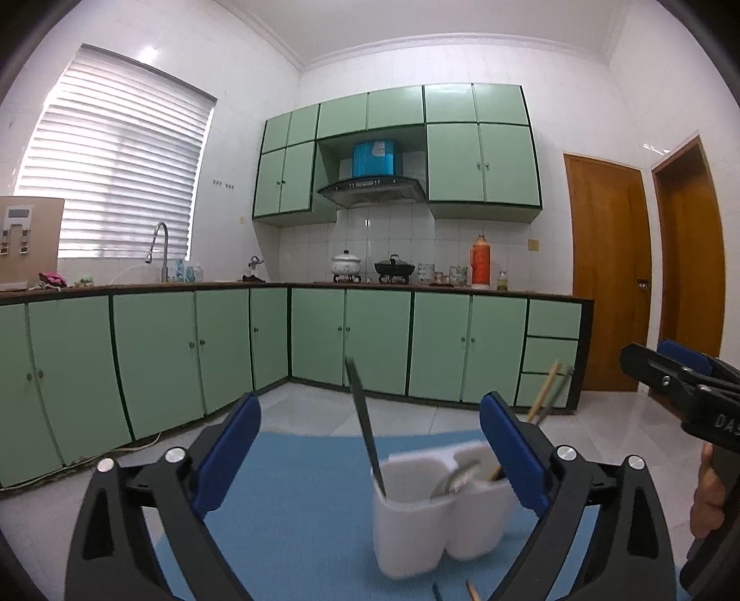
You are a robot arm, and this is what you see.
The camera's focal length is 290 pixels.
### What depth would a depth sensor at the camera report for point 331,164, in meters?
2.27

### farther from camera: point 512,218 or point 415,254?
point 415,254

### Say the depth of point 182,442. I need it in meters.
1.08

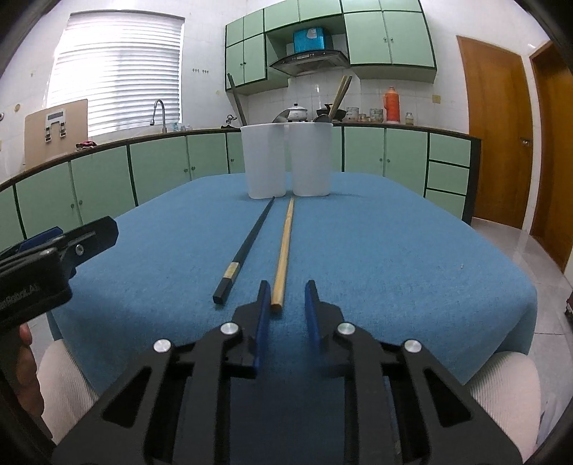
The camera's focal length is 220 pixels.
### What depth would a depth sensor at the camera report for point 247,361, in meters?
0.06

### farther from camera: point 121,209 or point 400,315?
point 121,209

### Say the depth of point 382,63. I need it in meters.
1.32

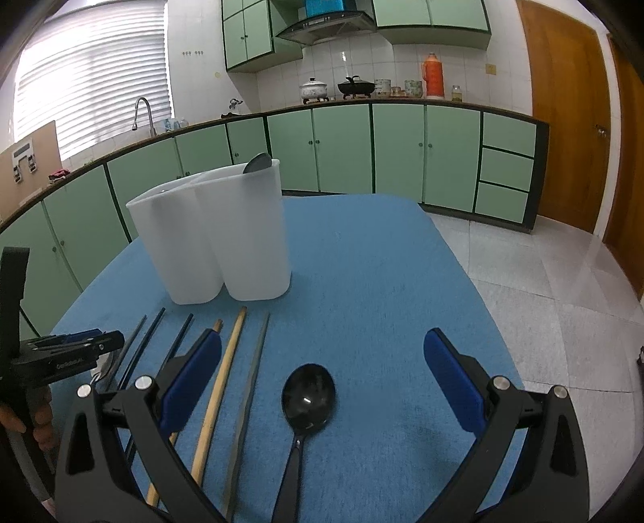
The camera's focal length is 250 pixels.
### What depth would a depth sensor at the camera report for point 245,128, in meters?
1.67

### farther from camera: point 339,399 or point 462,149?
point 462,149

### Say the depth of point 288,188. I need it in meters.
2.11

